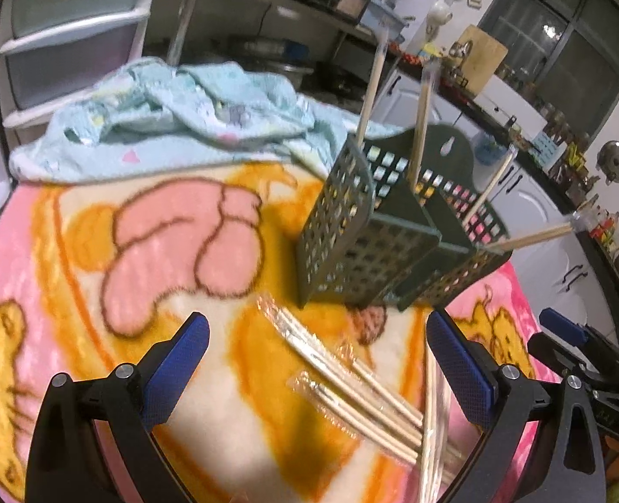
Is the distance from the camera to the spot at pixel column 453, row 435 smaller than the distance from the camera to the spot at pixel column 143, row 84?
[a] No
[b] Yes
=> b
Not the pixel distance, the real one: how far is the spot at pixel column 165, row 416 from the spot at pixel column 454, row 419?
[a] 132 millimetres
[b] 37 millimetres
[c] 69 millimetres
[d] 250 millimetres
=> d
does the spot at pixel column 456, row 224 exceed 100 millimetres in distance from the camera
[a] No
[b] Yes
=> b
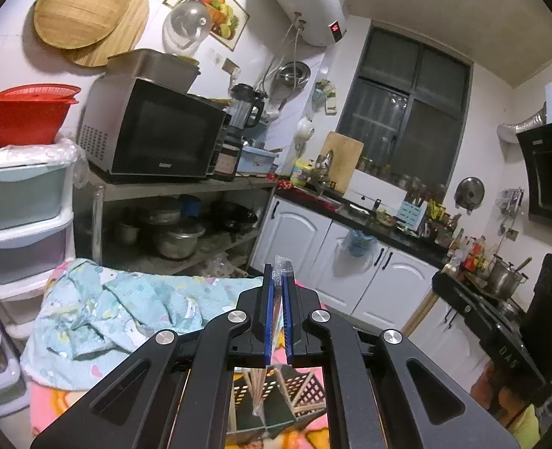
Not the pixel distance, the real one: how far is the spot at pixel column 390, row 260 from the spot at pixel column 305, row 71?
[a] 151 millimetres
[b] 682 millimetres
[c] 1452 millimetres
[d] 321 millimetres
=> c
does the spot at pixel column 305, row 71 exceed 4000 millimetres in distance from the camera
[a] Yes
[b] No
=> b
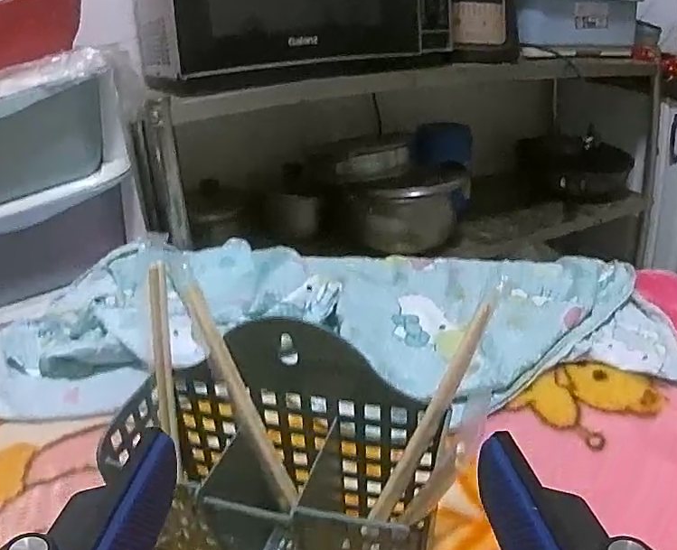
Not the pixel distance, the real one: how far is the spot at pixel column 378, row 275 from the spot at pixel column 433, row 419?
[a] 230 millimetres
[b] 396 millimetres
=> b
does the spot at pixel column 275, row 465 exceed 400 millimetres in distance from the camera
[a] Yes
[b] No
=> b
